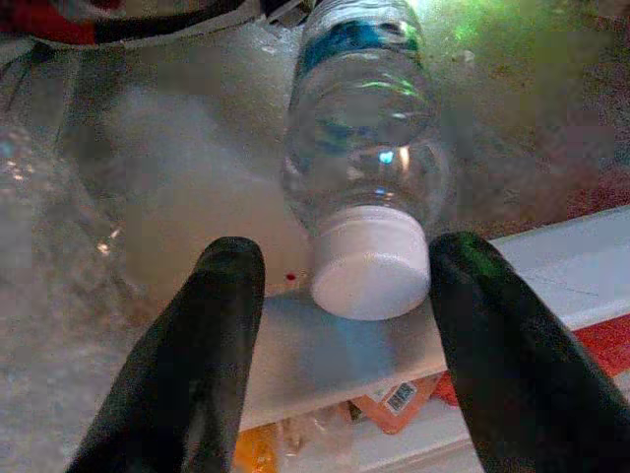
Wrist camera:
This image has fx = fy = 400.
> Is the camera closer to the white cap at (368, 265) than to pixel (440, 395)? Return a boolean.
true
